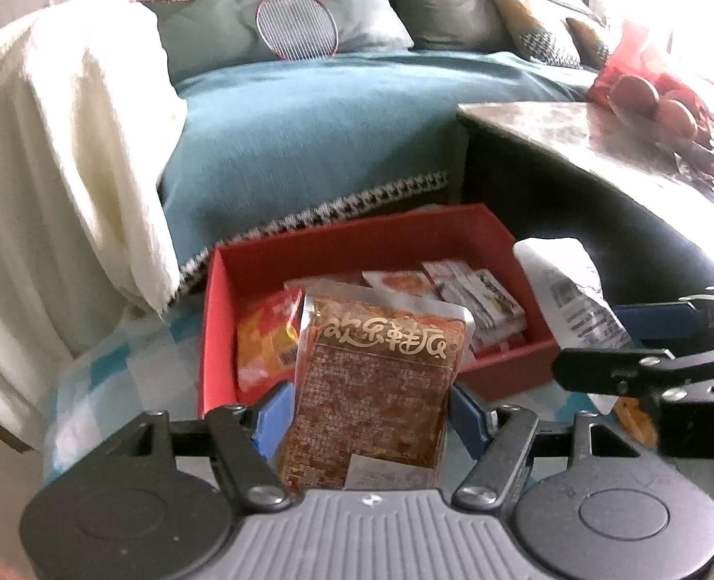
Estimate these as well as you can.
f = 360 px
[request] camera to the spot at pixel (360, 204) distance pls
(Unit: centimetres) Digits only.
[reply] 37.8
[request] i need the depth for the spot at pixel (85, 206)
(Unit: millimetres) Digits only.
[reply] 220
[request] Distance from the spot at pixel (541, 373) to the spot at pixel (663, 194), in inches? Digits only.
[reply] 9.5
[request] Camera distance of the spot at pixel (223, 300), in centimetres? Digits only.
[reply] 31.3
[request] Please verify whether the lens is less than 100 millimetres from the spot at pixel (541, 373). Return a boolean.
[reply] False
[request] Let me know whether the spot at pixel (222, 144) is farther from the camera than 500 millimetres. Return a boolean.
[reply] False
